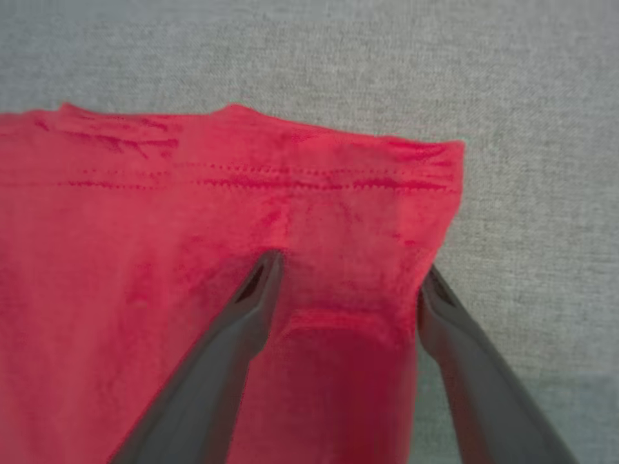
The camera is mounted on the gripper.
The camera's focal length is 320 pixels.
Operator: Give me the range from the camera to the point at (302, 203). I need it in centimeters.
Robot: 10.6 cm
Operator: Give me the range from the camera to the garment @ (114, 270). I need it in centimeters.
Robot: 11.1 cm
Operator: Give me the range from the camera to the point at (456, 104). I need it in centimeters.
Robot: 11.1 cm
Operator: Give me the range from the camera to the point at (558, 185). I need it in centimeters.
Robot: 10.2 cm
